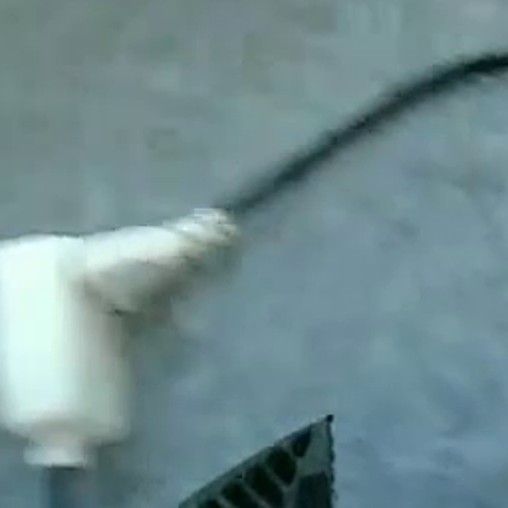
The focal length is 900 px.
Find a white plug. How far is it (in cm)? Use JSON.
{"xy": [54, 294], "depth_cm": 24.2}
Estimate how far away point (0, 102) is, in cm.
31.9
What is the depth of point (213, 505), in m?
0.111
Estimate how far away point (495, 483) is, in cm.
21.0
